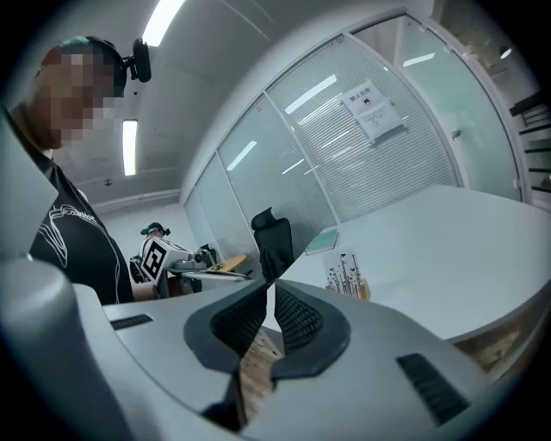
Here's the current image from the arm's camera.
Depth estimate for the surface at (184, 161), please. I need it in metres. Looks like 2.423 metres.
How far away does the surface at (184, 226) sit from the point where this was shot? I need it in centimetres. About 297.8 centimetres.
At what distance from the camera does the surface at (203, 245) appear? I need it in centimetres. It's about 279.0 centimetres away.
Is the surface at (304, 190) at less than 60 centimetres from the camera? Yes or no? no
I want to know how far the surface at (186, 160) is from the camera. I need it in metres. About 2.373 metres from the camera.
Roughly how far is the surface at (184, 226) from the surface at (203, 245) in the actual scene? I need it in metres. My estimate is 0.800 metres.
